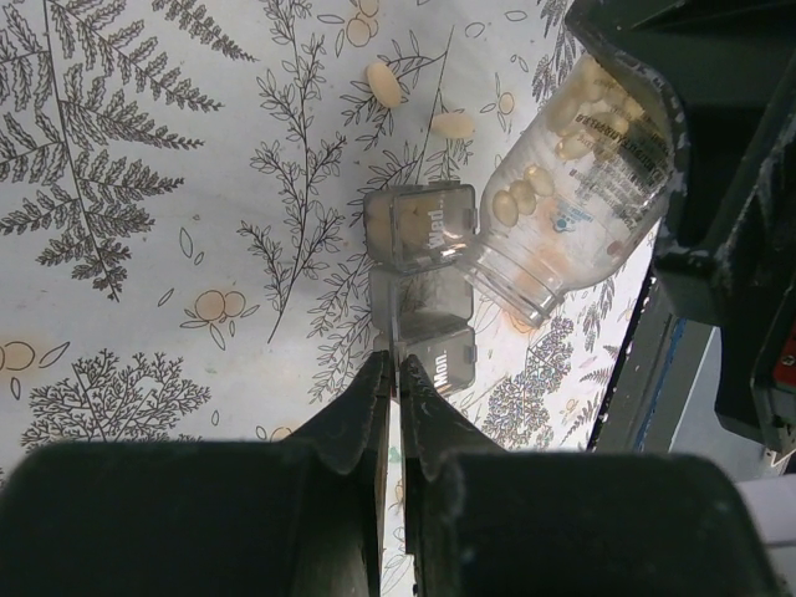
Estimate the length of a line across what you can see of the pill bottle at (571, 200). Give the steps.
Actual size ≈ 4.8 cm
Opposite edges: (509, 153), (633, 248)
Apparent size = √((633 − 509)² + (248 − 153)²) = 156 px
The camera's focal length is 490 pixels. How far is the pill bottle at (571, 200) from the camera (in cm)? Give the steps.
Distance = focal length × actual size ÷ apparent size = 490 × 4.8 ÷ 156 = 15.1 cm
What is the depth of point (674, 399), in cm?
39.2
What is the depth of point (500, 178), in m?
0.154
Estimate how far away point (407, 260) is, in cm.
17.1
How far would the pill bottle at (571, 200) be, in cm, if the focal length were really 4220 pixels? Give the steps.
Distance = focal length × actual size ÷ apparent size = 4220 × 4.8 ÷ 156 = 129.8 cm
